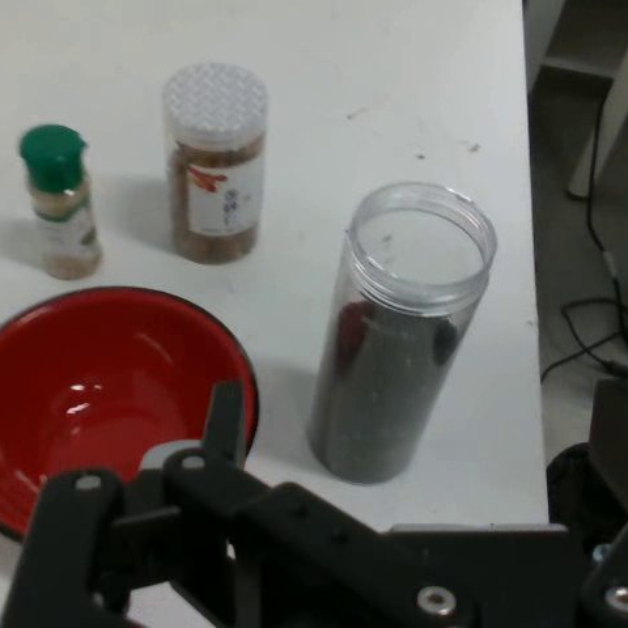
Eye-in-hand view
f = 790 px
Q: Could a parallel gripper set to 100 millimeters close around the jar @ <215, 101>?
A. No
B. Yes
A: B.
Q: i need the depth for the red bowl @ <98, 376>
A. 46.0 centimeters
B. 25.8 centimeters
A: A.
